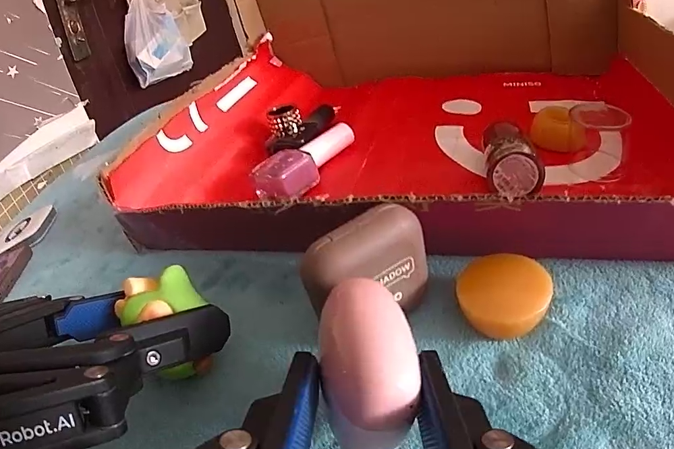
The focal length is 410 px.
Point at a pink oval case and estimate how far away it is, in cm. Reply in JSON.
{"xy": [370, 364], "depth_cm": 9.9}
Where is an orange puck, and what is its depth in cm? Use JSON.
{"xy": [504, 296], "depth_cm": 14.5}
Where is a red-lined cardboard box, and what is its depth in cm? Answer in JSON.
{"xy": [565, 236], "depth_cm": 15.8}
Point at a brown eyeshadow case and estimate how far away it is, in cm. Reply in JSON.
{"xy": [366, 263], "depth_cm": 14.3}
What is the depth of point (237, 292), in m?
0.205
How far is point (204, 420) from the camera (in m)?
0.150
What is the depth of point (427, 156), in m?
0.257
